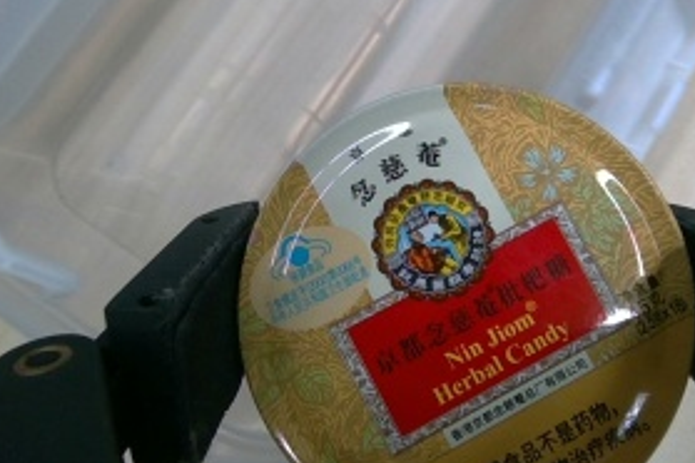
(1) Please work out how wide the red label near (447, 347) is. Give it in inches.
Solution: Approximately 0.5 inches
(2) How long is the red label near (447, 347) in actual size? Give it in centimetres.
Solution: Approximately 3.4 centimetres
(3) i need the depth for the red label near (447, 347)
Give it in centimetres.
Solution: Approximately 7.7 centimetres
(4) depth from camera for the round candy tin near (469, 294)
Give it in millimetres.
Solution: Approximately 77 millimetres
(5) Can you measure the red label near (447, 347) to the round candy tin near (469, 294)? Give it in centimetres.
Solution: Approximately 0.8 centimetres
